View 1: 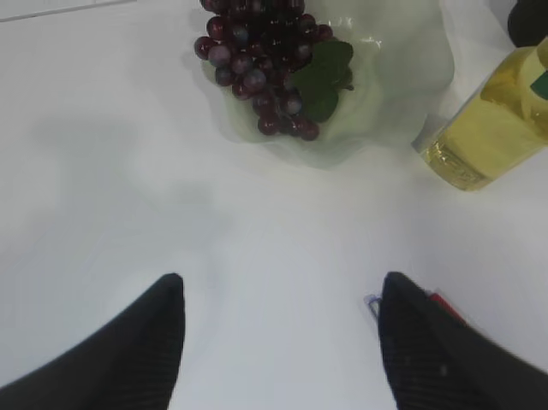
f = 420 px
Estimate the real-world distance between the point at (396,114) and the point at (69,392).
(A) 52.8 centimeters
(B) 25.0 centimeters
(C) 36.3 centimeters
C

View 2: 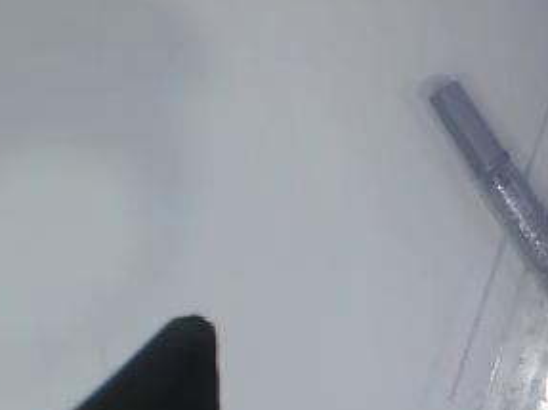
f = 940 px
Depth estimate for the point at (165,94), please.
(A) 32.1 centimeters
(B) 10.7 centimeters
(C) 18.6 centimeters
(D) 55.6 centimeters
A

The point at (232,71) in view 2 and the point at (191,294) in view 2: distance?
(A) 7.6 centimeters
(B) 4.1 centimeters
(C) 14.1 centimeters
A

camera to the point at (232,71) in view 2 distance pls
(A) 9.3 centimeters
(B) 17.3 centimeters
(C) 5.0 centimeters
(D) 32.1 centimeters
D

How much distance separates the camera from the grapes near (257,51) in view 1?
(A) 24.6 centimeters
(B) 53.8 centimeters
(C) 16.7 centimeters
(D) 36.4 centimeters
D

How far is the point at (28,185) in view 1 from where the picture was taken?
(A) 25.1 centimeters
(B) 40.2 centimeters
B

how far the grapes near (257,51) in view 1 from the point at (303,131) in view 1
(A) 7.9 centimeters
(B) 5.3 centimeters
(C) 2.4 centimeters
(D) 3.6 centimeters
A

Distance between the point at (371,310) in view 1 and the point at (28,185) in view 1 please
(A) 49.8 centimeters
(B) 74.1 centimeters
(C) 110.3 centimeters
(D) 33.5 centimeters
D

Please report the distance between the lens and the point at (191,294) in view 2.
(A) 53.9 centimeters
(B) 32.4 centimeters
B

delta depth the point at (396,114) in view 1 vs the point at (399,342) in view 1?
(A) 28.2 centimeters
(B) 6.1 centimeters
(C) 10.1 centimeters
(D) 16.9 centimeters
A

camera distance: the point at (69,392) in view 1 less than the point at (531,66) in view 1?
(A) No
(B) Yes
B

